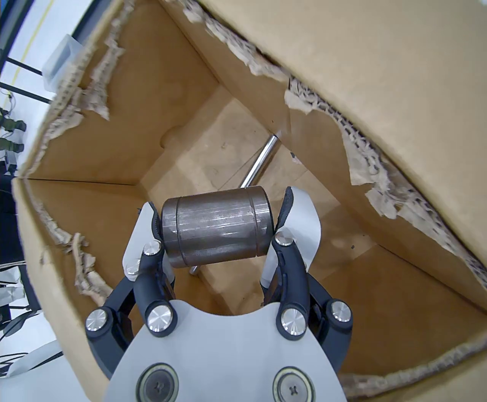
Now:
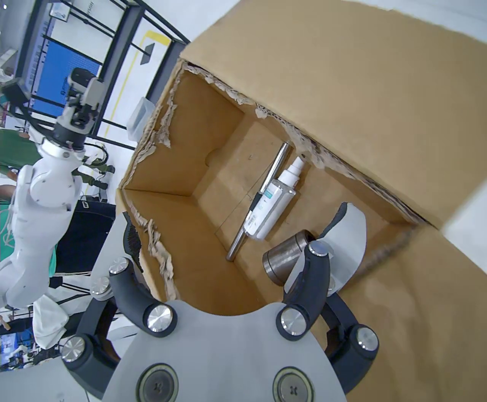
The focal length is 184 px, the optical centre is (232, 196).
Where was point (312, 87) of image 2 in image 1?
[408, 85]
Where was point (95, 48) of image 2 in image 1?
out of view
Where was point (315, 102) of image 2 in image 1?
[416, 114]
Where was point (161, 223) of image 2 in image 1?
[92, 235]
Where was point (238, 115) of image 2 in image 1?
[211, 83]
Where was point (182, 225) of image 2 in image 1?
[126, 233]
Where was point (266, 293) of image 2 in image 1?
[234, 306]
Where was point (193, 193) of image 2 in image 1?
[141, 181]
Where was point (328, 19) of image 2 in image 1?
out of view
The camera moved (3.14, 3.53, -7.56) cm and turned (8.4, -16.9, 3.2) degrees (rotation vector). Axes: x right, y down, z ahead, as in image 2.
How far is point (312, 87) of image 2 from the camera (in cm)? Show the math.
Same point in image 1: (408, 85)
Lens distortion: too large to triangulate
Depth by eye: about 12.5 cm
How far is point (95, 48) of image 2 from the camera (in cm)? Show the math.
Same point in image 1: out of view, so can't triangulate
Depth by eye: about 259.8 cm
